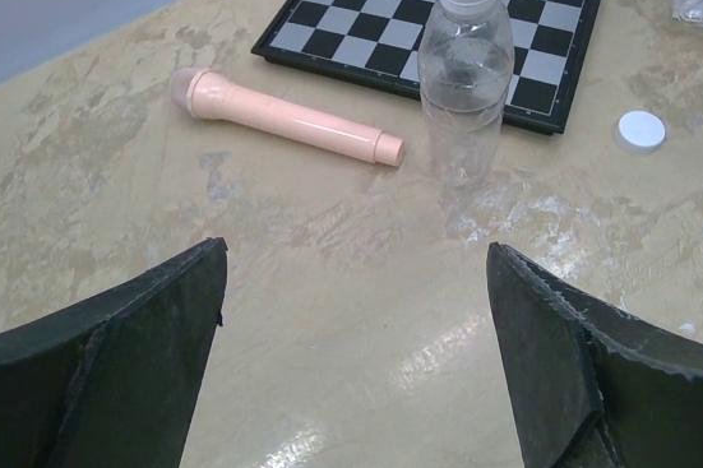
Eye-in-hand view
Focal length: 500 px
Which image half, left or right, should the arm drop a lid in so it shares a side with the bottle located at column 467, row 45? Answer: Right
To drag the bottle located at column 467, row 45 toward the middle of the image, which side of it do you hold, left or right? Answer: Left
